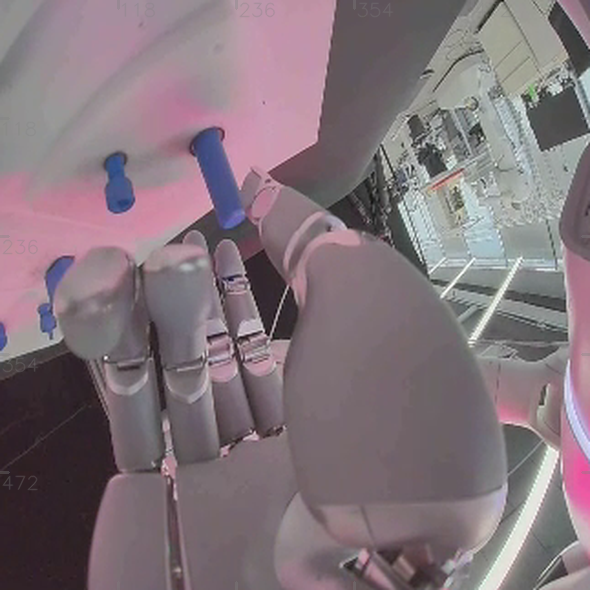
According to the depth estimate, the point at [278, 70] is 112mm from the camera.
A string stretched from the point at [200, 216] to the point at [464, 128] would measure 3542mm.
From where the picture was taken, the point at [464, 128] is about 2405mm away.
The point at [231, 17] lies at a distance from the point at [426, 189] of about 3266mm.
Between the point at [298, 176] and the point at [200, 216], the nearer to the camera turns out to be the point at [200, 216].
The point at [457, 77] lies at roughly 1524mm from the camera.
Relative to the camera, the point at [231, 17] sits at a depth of 69mm.
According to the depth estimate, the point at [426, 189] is 2701mm from the camera.
